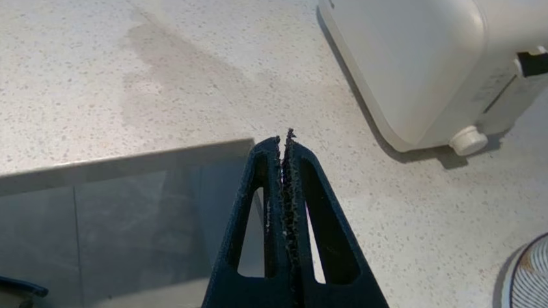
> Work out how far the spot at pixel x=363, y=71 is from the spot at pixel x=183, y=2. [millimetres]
About 214 millimetres.
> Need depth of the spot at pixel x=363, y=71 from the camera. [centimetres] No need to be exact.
42 centimetres or so.
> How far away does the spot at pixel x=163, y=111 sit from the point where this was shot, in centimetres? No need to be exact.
It's roughly 38 centimetres from the lens.
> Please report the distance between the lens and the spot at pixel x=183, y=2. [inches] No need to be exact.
I'd estimate 19 inches.
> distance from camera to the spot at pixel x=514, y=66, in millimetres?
Estimated at 328 millimetres.
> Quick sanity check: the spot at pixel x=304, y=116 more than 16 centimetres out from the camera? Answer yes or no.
Yes
